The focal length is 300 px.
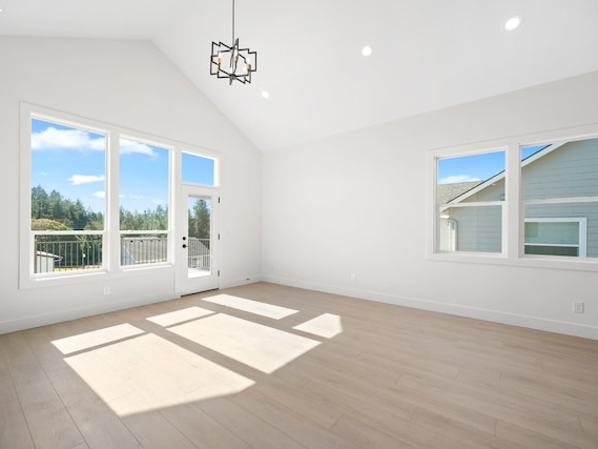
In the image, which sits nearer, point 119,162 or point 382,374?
point 382,374

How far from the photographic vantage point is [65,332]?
340cm

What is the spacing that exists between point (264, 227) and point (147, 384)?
4.57m

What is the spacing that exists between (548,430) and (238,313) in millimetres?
3400

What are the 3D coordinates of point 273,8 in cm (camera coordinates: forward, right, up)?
(390, -34, 284)

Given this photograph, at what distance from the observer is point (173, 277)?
5074 millimetres

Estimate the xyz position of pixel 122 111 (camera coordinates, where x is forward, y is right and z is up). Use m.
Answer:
(4.41, -2.68, 1.70)

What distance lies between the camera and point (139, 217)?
4.76 m

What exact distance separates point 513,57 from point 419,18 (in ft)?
3.95

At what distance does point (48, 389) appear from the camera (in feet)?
7.41

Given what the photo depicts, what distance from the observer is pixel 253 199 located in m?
6.65

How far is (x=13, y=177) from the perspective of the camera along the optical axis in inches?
134

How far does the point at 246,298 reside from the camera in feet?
17.0

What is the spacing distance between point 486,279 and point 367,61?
341cm

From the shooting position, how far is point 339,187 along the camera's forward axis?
5.55 m

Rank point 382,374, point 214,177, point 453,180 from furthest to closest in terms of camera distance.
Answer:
point 214,177 > point 453,180 > point 382,374

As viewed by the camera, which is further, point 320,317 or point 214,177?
point 214,177

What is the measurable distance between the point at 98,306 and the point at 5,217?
157 cm

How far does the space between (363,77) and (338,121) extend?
3.22 ft

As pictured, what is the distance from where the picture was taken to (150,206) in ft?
16.2

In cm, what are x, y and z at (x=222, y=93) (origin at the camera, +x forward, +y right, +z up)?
(547, -143, 244)

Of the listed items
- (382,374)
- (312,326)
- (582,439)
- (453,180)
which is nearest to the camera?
(582,439)
